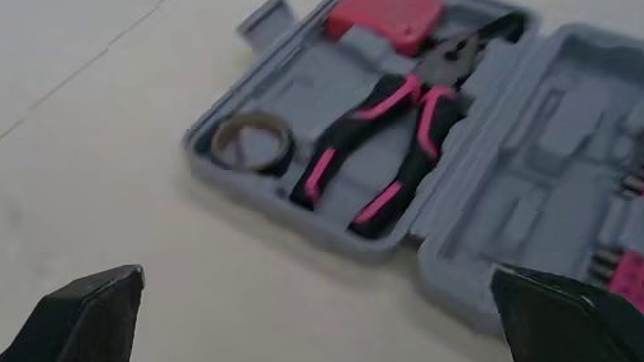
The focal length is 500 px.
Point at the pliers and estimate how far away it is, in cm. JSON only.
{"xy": [426, 129], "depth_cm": 24.4}
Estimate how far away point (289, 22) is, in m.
0.298
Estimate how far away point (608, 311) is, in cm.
7.1
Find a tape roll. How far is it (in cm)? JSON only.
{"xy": [250, 140], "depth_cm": 25.6}
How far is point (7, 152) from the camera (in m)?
0.288
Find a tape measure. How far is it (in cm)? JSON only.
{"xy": [387, 13], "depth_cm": 29.7}
